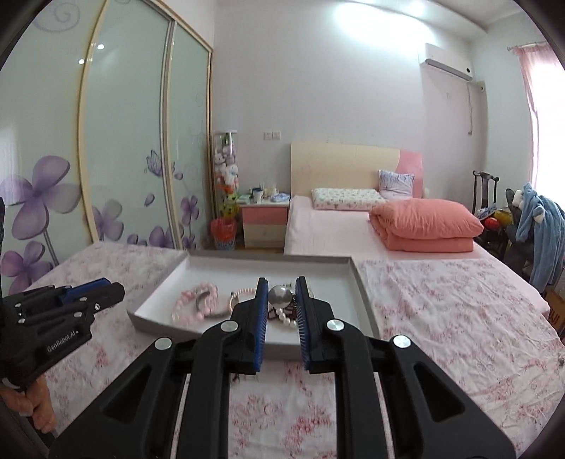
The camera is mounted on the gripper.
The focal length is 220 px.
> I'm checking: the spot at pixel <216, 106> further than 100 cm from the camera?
Yes
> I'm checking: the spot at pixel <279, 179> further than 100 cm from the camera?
Yes
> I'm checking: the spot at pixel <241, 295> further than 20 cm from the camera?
Yes
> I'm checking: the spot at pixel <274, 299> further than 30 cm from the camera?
No
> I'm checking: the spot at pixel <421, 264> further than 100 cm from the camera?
No
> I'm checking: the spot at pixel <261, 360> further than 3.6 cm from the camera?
Yes
